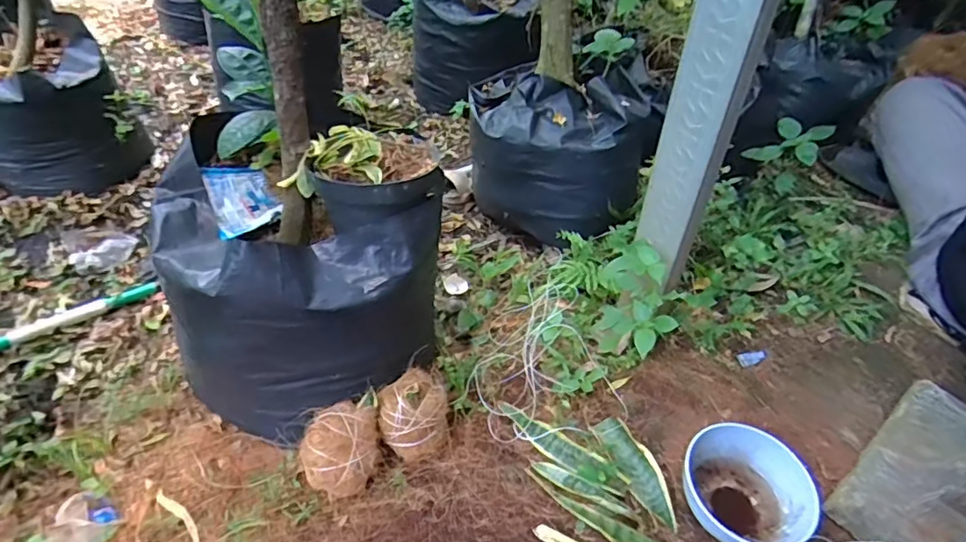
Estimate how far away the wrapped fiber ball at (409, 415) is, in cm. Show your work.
Edges: (413, 367), (413, 463)
Real size ≈ 12.1 cm
Size in the image = 463 − 367 = 96 px
Focal length ≈ 560 px
Distance from the camera = focal length × real size / size in the image = 560 × 12.1 / 96 = 70.6 cm
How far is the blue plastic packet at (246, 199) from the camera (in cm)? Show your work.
Edges: (214, 166), (237, 237)
Real size ≈ 9.6 cm
Size in the image = √((237 − 214)² + (237 − 166)²) = 75 px
Distance from the camera = focal length × real size / size in the image = 560 × 9.6 / 75 = 71.7 cm
